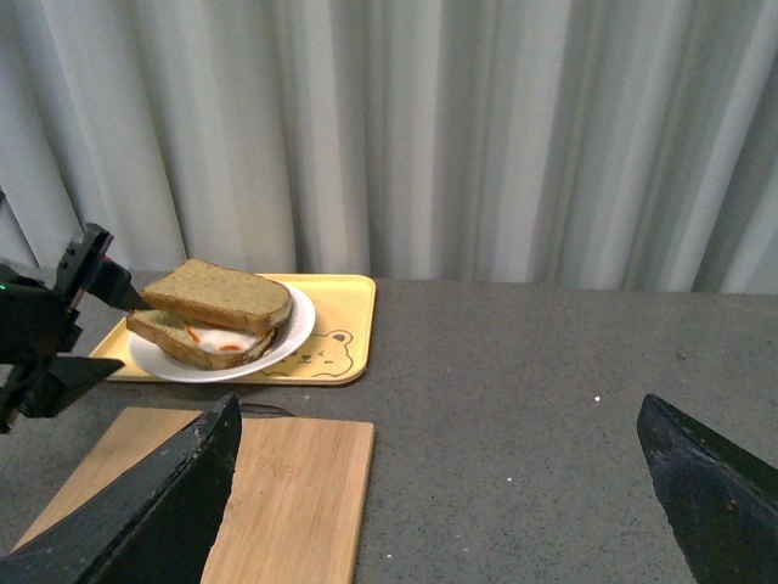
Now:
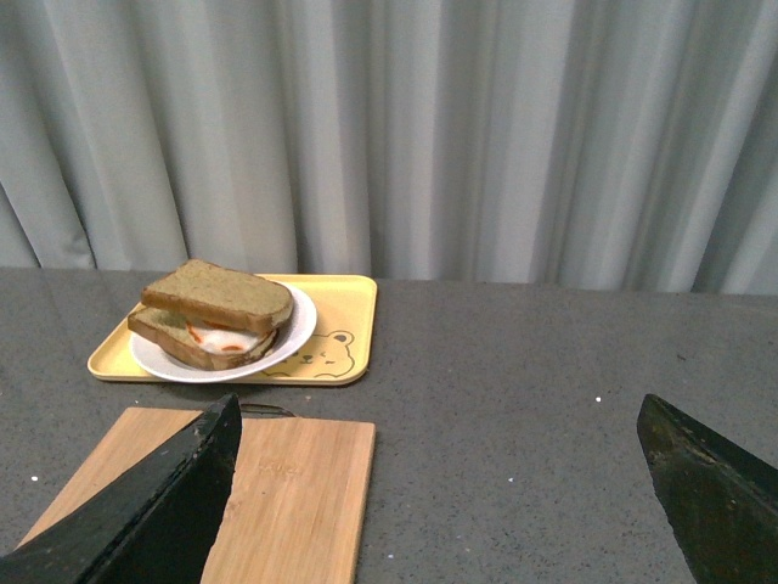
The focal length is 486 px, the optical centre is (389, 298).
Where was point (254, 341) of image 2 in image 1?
[253, 340]
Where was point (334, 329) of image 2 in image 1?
[333, 328]
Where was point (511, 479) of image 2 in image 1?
[509, 479]
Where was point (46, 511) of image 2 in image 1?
[44, 512]
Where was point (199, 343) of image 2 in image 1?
[198, 343]
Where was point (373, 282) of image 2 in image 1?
[372, 282]
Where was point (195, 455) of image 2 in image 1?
on the gripper
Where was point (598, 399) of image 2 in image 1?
[597, 398]
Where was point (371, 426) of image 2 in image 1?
[370, 426]
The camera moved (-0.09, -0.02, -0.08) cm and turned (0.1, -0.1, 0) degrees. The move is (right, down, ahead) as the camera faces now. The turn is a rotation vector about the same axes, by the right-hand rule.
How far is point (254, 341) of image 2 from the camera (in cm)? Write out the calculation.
In image 1: (253, 340)
Lens distortion: small
Without the rotation = (253, 340) rotated by (-0.1, 0.1, 0) degrees = (254, 341)
Parallax in x = 254 - 254 = 0 px, too small to triangulate
Depth by eye ≈ 50.8 cm
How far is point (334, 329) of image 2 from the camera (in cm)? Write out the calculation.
In image 1: (333, 328)
Lens distortion: small
Without the rotation = (333, 328) rotated by (-0.1, 0.1, 0) degrees = (334, 329)
Parallax in x = 334 - 334 = 0 px, too small to triangulate
Depth by eye ≈ 60.0 cm
